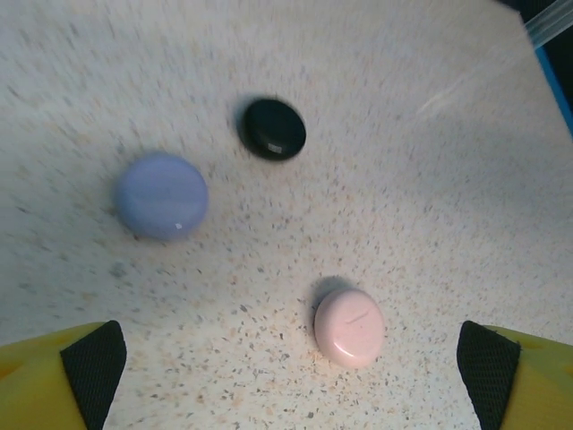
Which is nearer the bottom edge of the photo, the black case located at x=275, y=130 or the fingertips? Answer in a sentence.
The fingertips are nearer the bottom of the photo than the black case located at x=275, y=130.
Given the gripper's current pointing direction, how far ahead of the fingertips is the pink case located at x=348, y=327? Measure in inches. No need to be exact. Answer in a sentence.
Depth-wise, along the approach, the pink case located at x=348, y=327 lies in front of the fingers by 4 inches.
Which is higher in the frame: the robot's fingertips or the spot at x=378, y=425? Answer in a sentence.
The robot's fingertips are higher in the frame.
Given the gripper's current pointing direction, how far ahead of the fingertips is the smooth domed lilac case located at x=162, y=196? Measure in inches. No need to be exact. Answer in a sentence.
Depth-wise, along the approach, the smooth domed lilac case located at x=162, y=196 lies in front of the fingers by 4 inches.
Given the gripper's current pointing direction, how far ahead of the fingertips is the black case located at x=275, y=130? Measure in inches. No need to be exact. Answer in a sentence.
Depth-wise, along the approach, the black case located at x=275, y=130 lies in front of the fingers by 7 inches.
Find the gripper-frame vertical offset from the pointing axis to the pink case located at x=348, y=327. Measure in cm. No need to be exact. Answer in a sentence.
The gripper's vertical error to the pink case located at x=348, y=327, expressed in its own frame, is 9 centimeters down.
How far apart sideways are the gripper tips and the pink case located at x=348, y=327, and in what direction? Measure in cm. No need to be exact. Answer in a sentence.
To be in line with the pink case located at x=348, y=327, the fingertips should slide 4 centimeters right.
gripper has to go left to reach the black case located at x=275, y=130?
yes
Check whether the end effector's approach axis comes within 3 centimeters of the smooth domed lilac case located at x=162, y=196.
no
